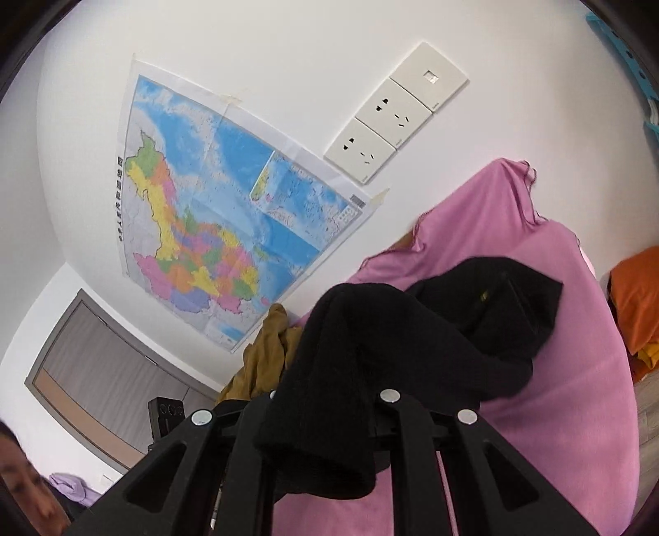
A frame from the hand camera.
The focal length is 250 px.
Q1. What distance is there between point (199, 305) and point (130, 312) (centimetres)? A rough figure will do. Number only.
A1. 85

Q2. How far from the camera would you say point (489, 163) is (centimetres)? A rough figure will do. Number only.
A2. 30

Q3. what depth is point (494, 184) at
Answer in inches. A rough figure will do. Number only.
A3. 12

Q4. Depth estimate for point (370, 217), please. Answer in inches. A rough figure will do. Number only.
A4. 17

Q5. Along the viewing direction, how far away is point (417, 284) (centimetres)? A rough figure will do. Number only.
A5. 38

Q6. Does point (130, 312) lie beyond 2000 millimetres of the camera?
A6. no

